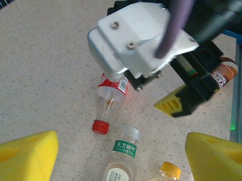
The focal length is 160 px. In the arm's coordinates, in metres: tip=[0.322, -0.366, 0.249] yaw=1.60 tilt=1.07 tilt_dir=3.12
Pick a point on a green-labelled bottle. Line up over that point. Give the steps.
Green-labelled bottle: pixel (121, 156)
Going straight down, the gripper lands at: (110, 169)
Gap right in the picture: about 0.017 m
Gap up in the picture: about 0.021 m
Picture right, in the arm's axes = (cos(yaw), sin(yaw)) = (cos(1.60), sin(1.60)) = (-0.029, 1.000)
Picture up, in the arm's axes = (-sin(yaw), cos(yaw)) = (-1.000, -0.029)
Move = gap right * picture right + gap up * picture up = 0.017 * (-0.029, 1.000) + 0.021 * (-1.000, -0.029) = (-0.021, 0.016) m
New position = tip + move = (0.322, -0.366) + (-0.021, 0.016) = (0.301, -0.350) m
Length of the move = sqrt((-0.021)^2 + 0.016^2) = 0.026 m
Lined up already (within 0.02 m)? 0.026 >= 0.02, so no
